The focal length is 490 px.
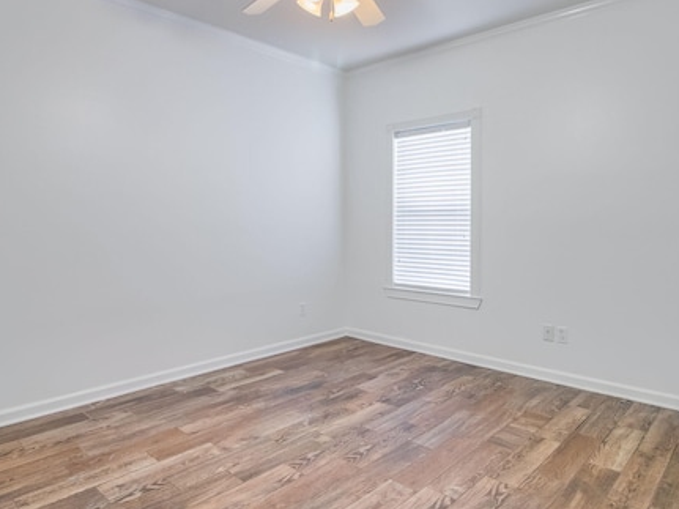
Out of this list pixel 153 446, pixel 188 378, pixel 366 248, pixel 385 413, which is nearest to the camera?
pixel 153 446

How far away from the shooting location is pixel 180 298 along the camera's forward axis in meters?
3.58

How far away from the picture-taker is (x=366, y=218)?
476 centimetres

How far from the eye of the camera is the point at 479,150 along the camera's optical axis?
3.95 m

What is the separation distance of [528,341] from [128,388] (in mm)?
2923

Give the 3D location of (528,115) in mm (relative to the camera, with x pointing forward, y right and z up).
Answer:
(3684, 1402, 1039)

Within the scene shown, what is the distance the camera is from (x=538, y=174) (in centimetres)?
368

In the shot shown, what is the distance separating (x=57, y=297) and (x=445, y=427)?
246cm

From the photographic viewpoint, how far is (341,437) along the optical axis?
272 cm

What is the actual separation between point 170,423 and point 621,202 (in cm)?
318

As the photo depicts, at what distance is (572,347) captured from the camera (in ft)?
11.8

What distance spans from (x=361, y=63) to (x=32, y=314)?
11.3ft

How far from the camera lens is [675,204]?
3131 mm

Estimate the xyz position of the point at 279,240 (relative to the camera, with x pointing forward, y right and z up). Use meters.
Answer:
(4.27, -0.54, 0.13)

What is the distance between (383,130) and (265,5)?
2183 millimetres

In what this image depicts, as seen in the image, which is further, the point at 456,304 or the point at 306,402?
the point at 456,304

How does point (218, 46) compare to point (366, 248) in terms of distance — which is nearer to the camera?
point (218, 46)

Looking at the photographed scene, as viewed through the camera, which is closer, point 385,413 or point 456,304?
point 385,413

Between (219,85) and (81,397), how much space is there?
2446mm

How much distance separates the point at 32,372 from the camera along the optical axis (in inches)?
113

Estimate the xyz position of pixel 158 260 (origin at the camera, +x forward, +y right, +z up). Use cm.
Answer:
(343, -130, -4)

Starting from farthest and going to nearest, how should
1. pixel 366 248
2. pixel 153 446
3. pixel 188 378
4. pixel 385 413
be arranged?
1. pixel 366 248
2. pixel 188 378
3. pixel 385 413
4. pixel 153 446

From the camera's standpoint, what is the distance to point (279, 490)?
2185 mm
